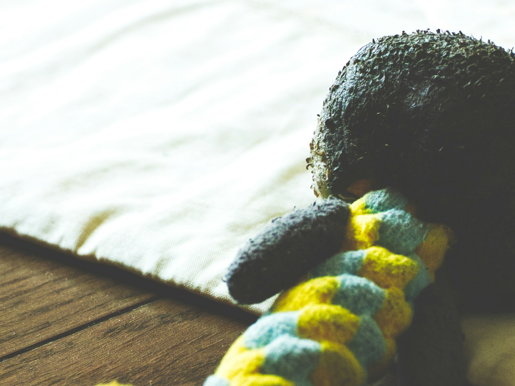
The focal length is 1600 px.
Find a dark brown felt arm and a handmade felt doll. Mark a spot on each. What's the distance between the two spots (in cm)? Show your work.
Dark brown felt arm: at (287, 249), depth ~ 44.2 cm
Handmade felt doll: at (360, 280), depth ~ 44.0 cm
Offset in the image plane ~ 2.2 cm
Depth offset = 44.2 - 44.0 = 0.2 cm
Distance = sqrt(offset in the image plane**2 + depth offset**2) = sqrt(2.2**2 + 0.2**2) = 2.2 cm
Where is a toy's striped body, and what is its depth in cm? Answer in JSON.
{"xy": [327, 331], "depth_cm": 43.0}
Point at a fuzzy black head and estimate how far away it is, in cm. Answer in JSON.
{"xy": [458, 154], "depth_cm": 45.3}
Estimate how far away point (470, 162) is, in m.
0.453
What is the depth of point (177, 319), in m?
0.521
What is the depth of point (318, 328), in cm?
42.9
